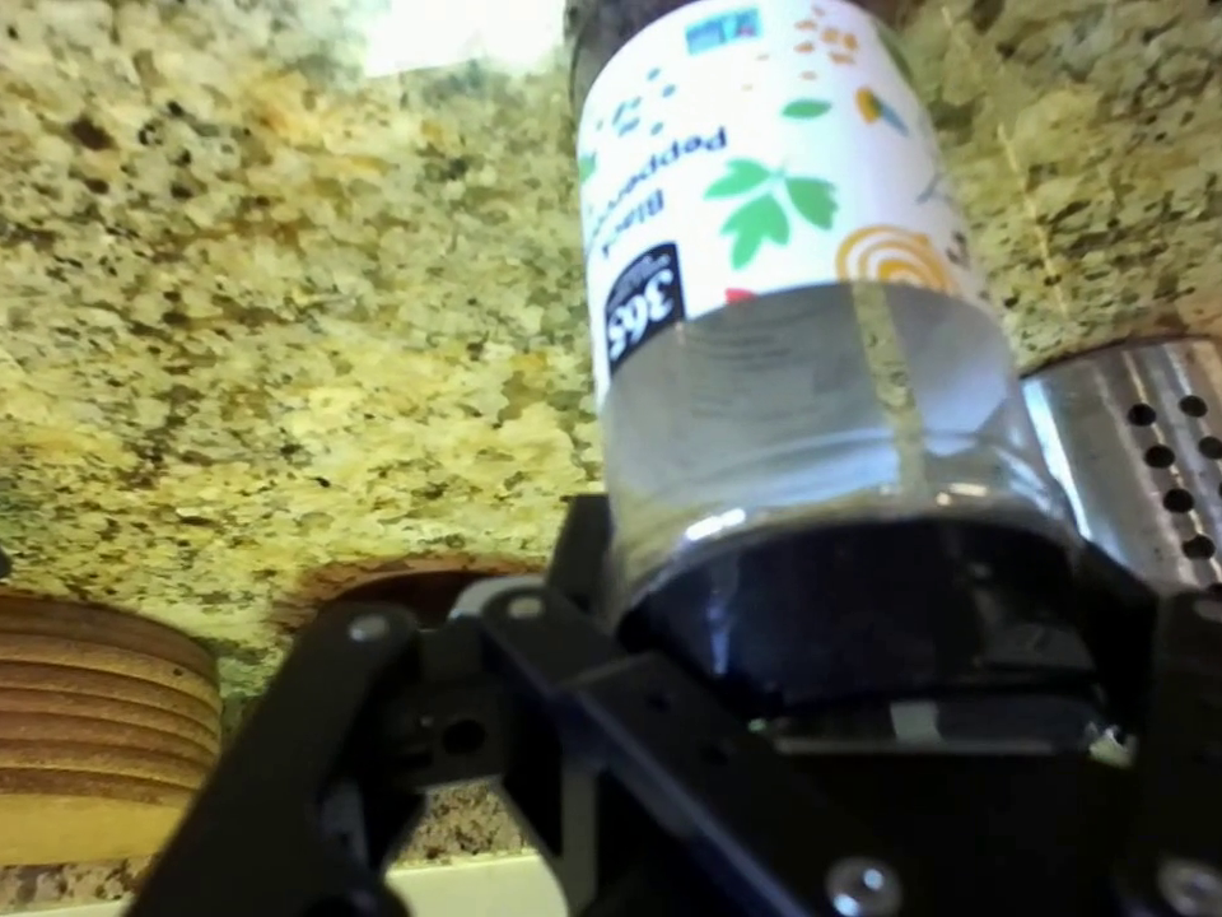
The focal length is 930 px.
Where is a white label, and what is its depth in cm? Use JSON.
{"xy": [761, 176], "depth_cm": 14.3}
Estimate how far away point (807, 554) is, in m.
0.12
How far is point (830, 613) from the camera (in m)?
0.11
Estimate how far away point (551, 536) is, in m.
0.40
